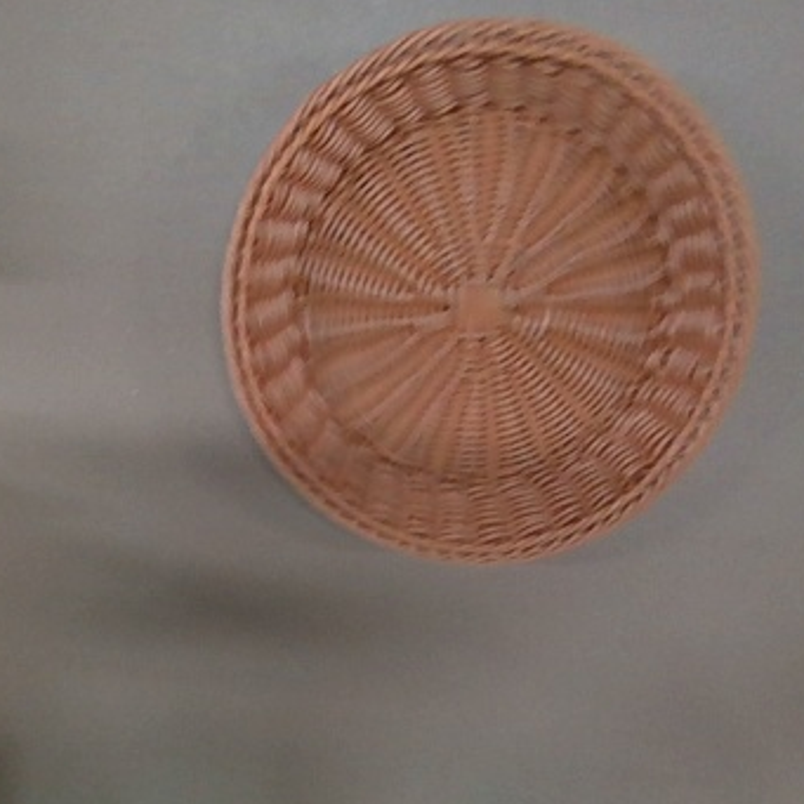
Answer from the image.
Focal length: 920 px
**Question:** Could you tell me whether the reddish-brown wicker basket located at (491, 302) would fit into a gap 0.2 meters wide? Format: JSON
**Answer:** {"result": false}

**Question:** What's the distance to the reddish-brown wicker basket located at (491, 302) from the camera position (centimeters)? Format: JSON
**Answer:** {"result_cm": 54.0}

